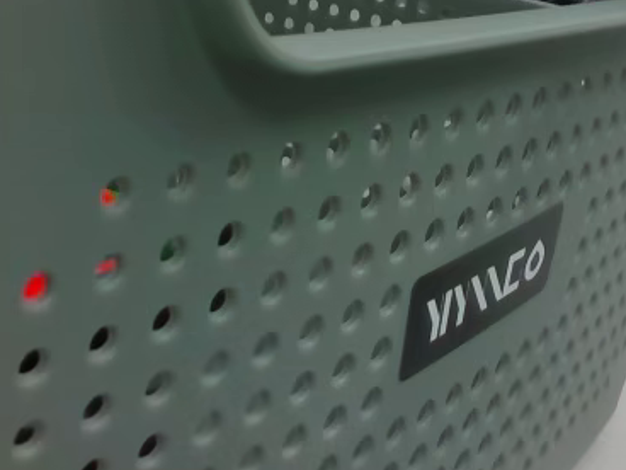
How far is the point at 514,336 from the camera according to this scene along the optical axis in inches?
8.92

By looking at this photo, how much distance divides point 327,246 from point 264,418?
0.093ft

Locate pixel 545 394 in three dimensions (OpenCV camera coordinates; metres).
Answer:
(0.057, 0.039, 0.259)

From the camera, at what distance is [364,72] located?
147mm

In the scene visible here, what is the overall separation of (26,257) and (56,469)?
1.23 inches

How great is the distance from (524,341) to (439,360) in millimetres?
40

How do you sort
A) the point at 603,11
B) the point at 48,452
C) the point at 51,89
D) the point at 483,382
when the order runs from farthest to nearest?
the point at 483,382
the point at 603,11
the point at 48,452
the point at 51,89

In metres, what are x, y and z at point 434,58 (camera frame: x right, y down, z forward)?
(0.019, -0.027, 0.160)

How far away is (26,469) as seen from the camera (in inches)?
4.96

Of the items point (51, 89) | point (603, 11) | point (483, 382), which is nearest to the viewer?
point (51, 89)

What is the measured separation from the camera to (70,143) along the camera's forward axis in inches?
4.43

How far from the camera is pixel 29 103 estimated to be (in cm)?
10.6

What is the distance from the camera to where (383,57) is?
0.447ft

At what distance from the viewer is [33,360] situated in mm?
124

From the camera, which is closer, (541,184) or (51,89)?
(51,89)

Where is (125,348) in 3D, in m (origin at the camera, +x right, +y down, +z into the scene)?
(-0.024, 0.014, 0.132)

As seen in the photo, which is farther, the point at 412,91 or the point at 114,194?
the point at 412,91

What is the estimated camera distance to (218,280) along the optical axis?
0.141m

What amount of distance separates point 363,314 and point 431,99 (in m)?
0.037

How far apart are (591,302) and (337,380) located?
4.48 inches

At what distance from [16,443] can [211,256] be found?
0.112 ft

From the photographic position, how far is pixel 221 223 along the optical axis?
0.137 meters

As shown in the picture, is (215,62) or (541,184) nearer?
(215,62)
